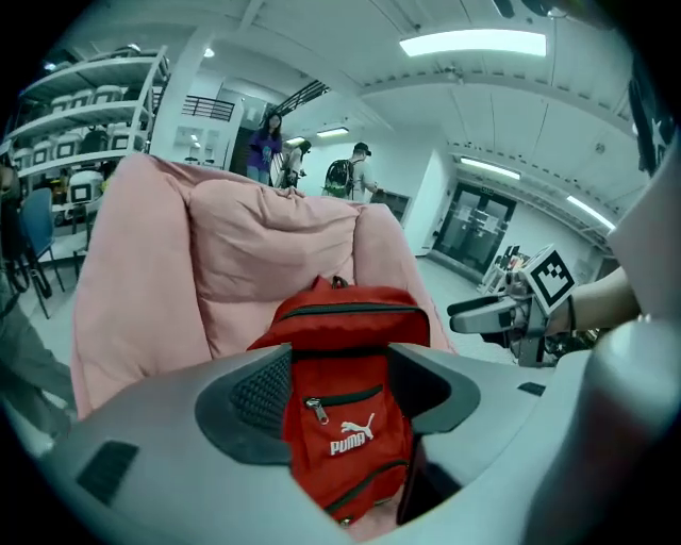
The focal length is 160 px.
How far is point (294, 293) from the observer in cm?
31.8

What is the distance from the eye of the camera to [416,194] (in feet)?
9.046

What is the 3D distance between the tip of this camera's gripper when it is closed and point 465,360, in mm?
75

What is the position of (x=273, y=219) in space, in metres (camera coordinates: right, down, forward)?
(-0.119, -0.090, 0.265)

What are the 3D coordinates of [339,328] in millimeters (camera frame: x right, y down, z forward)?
(-2, 76, 204)

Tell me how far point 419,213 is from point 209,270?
12.181 feet

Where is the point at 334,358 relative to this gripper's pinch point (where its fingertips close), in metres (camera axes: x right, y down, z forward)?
(-0.019, 0.084, 0.125)

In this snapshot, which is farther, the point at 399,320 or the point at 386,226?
the point at 386,226

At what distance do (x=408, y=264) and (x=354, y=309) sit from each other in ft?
0.836

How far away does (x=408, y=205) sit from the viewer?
9.395 ft

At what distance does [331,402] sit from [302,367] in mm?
72

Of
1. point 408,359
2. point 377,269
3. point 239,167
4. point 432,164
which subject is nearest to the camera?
point 408,359

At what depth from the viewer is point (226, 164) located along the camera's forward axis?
104.18 inches

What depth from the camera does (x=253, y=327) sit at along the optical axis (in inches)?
10.14

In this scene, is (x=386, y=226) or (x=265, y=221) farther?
(x=386, y=226)

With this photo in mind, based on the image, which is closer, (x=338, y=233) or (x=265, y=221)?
(x=265, y=221)

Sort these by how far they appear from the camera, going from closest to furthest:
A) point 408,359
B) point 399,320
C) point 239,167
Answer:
point 408,359 < point 399,320 < point 239,167

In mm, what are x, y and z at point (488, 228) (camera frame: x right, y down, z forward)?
(4109, -1185, 3510)

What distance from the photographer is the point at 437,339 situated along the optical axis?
1.158ft

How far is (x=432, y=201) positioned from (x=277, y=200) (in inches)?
160.42

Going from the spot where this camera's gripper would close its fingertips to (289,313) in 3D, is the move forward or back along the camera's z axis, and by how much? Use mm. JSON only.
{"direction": "forward", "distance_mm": 96}

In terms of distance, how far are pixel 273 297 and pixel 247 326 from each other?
0.072 m

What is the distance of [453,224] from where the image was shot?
4237 mm

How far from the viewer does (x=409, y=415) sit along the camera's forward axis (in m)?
0.064

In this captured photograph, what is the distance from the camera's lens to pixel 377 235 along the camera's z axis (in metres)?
0.429

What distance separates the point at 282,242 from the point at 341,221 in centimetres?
15.6

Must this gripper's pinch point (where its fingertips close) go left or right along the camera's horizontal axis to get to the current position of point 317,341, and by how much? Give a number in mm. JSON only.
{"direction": "left", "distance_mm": 40}
